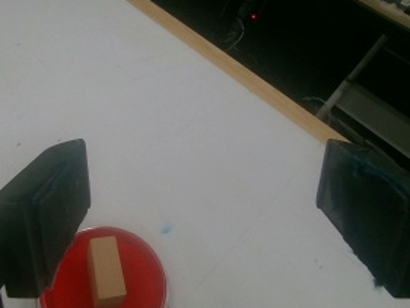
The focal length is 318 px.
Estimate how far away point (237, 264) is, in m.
0.248
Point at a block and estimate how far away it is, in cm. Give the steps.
Location: (107, 272)
Edges: (91, 275), (122, 272)
Span in the image = √((122 - 91)² + (275 - 272)²) = 31 px
Physical span ≈ 1.6 cm
Depth = focal length · physical span / span in the image = 318 · 1.6 / 31 = 16.4 cm
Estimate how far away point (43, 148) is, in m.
0.266
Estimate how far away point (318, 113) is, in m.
1.687
